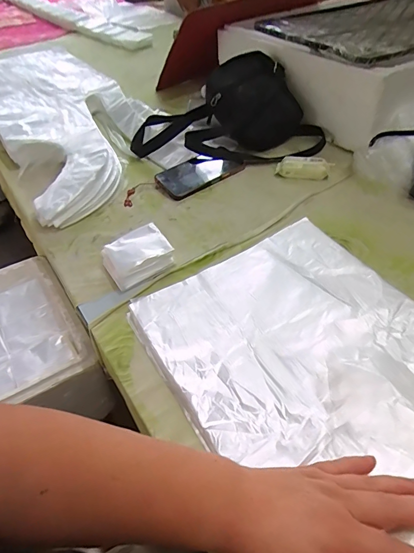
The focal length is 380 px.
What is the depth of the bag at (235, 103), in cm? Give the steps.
Edge pixels: (132, 137), (325, 137)
Real size across the line of sight ≈ 39.0 cm
Size in the image = 325 - 132 = 193 px
Distance = focal length * real size / size in the image = 380 * 39.0 / 193 = 76.8 cm
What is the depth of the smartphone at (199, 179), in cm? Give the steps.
Edge pixels: (167, 195), (234, 162)
Real size across the line of sight ≈ 14.2 cm
Size in the image = sqrt((234 - 167)^2 + (195 - 162)^2) = 75 px
Distance = focal length * real size / size in the image = 380 * 14.2 / 75 = 71.9 cm
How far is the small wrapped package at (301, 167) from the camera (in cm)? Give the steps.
Edge pixels: (277, 165), (329, 170)
Real size across the line of sight ≈ 9.8 cm
Size in the image = sqrt((329 - 277)^2 + (170 - 165)^2) = 52 px
Distance = focal length * real size / size in the image = 380 * 9.8 / 52 = 71.6 cm
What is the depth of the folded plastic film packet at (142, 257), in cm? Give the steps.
Edge pixels: (107, 272), (167, 240)
Real size across the line of sight ≈ 10.0 cm
Size in the image = sqrt((167 - 107)^2 + (272 - 240)^2) = 68 px
Distance = focal length * real size / size in the image = 380 * 10.0 / 68 = 55.9 cm
